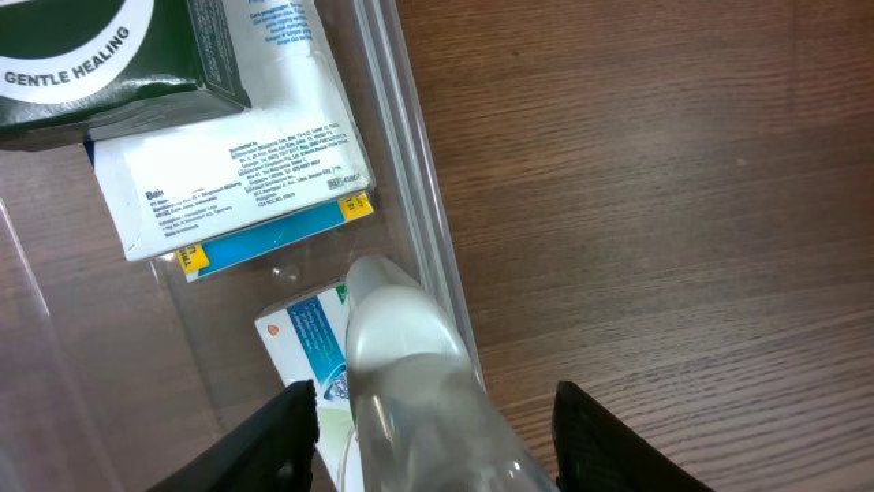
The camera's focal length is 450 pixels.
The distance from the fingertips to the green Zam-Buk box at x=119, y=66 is 10.8 cm.
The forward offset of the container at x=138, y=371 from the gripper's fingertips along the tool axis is 9.5 cm.
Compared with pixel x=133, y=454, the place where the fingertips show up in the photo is higher.
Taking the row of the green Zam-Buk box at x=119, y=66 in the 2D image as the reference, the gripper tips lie below it.
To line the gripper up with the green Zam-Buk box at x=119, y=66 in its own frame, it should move 7.6 cm left and 6.5 cm up.
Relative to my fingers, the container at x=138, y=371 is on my left.
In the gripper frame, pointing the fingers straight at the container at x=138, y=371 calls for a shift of 14.6 cm left and 7.7 cm down.
